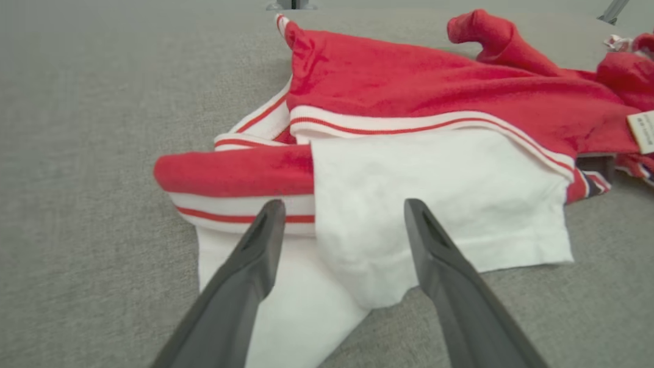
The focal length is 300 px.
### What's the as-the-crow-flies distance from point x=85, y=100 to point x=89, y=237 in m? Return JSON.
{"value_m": 0.103}

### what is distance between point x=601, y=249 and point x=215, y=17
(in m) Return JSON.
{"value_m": 0.351}

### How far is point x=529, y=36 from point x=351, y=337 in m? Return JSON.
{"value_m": 0.412}

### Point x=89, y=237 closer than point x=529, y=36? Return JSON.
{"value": true}

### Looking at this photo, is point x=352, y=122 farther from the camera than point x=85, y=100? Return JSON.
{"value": false}

